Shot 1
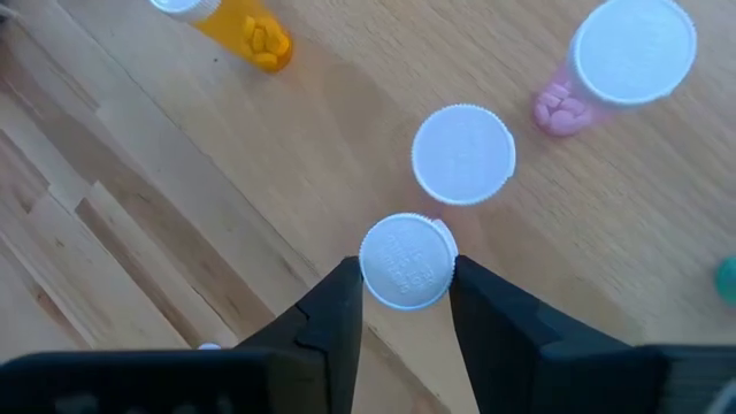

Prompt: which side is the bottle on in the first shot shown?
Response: Left.

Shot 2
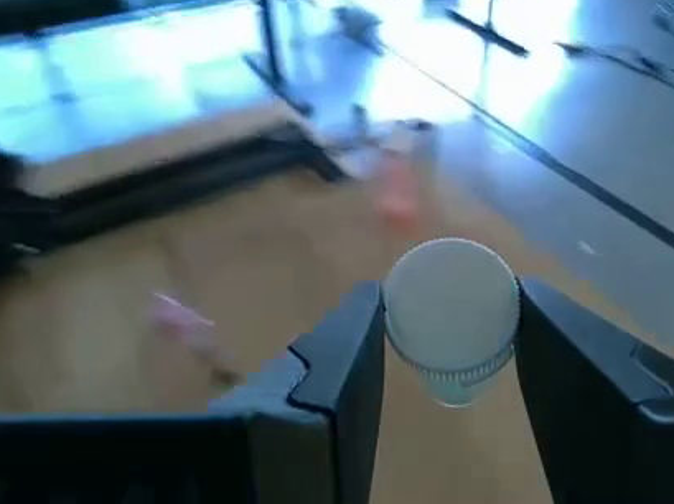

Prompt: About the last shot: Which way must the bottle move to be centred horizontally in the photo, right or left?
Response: Left.

